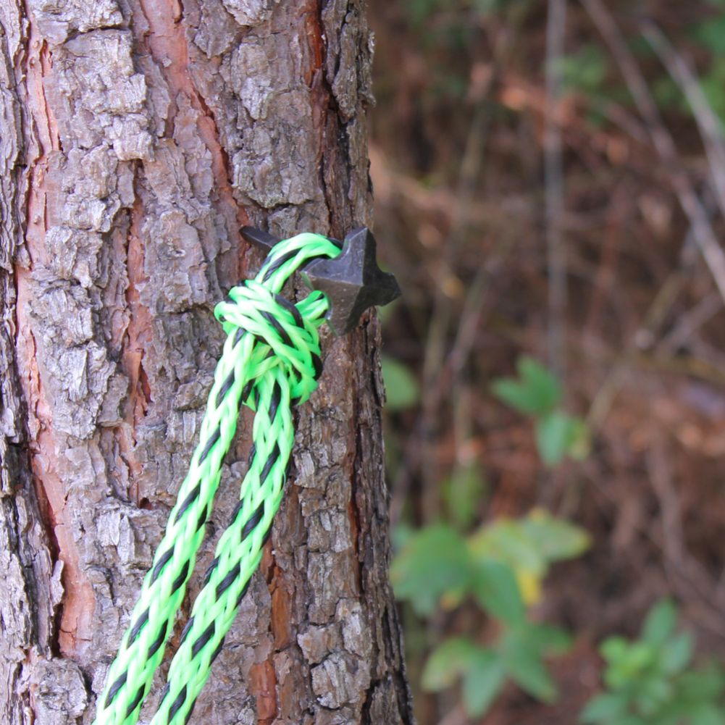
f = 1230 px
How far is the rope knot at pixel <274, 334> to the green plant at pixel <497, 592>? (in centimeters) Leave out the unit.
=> 54.0
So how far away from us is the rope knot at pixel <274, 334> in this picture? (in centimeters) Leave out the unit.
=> 47.8
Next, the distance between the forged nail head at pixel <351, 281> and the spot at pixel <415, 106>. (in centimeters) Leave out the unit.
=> 86.9
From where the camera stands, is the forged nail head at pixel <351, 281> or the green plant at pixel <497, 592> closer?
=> forged nail head
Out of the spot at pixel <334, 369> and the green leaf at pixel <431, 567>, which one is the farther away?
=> green leaf at pixel <431, 567>
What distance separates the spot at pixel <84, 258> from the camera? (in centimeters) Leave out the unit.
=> 49.3
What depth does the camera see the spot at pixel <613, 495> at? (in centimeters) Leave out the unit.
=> 132.0
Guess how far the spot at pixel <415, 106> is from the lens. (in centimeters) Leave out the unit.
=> 131.4
